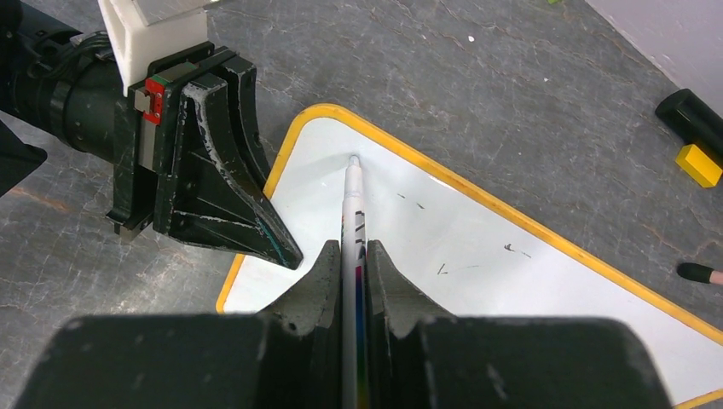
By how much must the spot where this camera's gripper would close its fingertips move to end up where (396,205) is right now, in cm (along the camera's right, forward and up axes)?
(2.1, 4.7, 1.7)

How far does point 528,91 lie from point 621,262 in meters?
0.215

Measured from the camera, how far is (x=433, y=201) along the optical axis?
0.625 ft

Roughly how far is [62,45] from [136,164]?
0.072 meters

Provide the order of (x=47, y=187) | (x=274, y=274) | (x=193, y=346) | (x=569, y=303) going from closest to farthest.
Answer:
(x=193, y=346) → (x=569, y=303) → (x=274, y=274) → (x=47, y=187)

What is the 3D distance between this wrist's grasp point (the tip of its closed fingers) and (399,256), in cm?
7.1

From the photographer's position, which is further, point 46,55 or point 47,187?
point 47,187

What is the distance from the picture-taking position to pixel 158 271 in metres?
0.307

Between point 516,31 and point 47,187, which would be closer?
point 47,187

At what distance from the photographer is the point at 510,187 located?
0.386m

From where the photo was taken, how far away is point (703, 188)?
17.30 inches

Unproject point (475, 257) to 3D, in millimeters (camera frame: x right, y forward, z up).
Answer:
(64, 205, -29)

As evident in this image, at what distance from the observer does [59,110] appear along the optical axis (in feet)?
0.572

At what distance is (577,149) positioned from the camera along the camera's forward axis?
0.409 metres

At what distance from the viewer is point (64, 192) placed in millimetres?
301

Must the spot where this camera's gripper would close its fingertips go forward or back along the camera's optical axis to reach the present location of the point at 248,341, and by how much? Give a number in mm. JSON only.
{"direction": "back", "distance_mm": 117}

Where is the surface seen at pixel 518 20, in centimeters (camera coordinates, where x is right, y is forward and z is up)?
(18.1, 41.6, 21.1)

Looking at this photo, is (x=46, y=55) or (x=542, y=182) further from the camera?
(x=542, y=182)

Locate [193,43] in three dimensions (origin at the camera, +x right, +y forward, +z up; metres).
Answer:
(-0.081, 0.178, 0.079)

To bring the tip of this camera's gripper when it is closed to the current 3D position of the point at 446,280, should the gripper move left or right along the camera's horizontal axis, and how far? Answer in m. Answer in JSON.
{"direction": "right", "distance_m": 0.053}

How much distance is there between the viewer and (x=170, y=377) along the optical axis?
31 mm

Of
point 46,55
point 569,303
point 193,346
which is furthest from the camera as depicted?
point 569,303

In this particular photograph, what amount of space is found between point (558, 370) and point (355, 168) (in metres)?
0.150

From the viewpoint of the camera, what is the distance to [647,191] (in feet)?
1.384

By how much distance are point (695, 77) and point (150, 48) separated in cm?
57.9

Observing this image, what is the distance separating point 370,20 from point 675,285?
1.471 feet

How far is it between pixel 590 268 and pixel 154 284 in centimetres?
31.6
